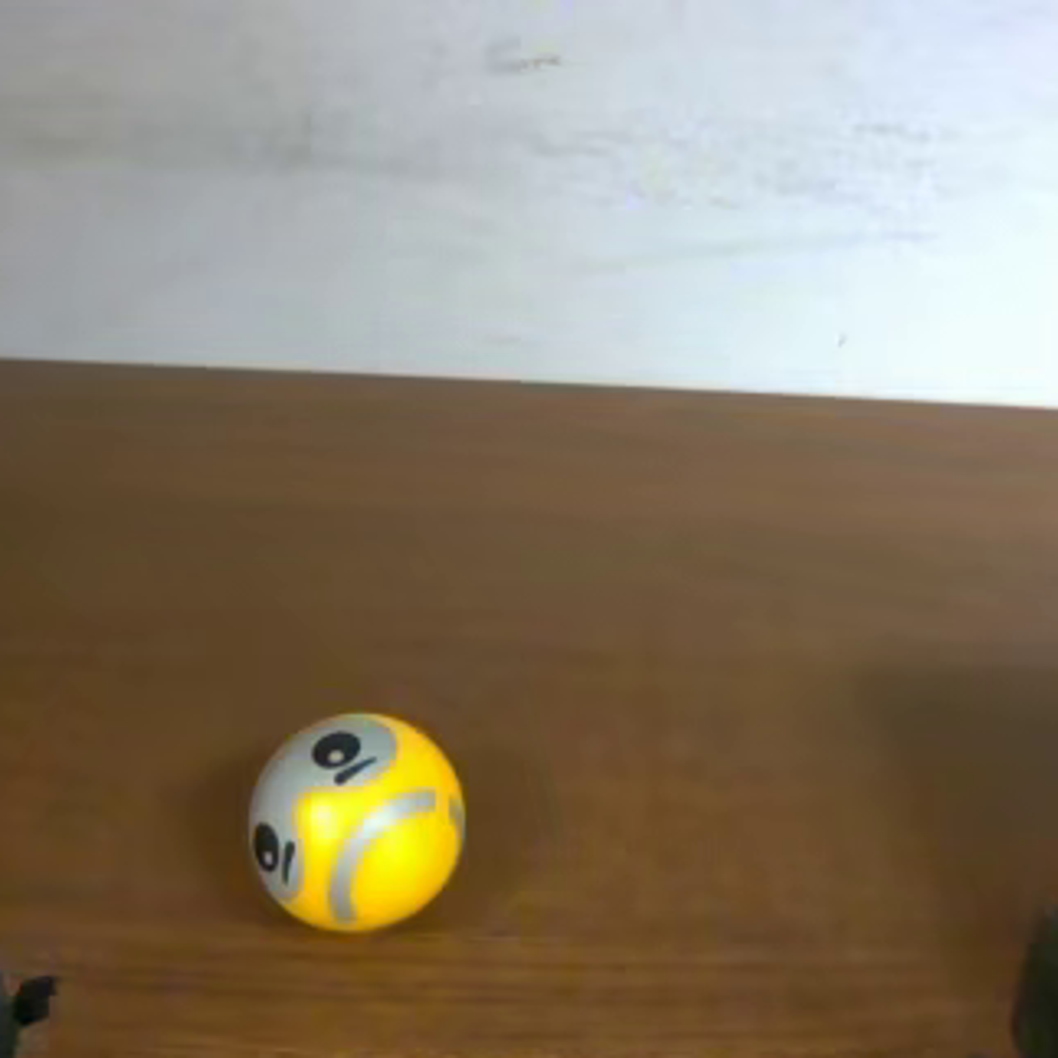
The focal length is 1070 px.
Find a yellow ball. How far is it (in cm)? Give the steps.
Pixel: (358, 800)
Edge pixels: (357, 715), (357, 931)
Size in the image = 931 − 715 = 216 px
Real size ≈ 5.6 cm
Distance = focal length × real size ÷ size in the image = 1070 × 5.6 ÷ 216 = 27.7 cm
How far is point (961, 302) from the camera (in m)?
0.585
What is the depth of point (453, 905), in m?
0.307
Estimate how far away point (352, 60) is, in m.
0.538
